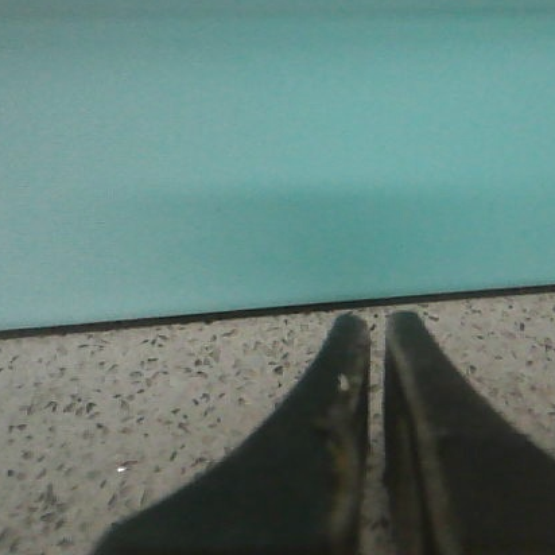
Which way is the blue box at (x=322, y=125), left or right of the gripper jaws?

Left.

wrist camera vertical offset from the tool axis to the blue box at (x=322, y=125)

37 millimetres up.

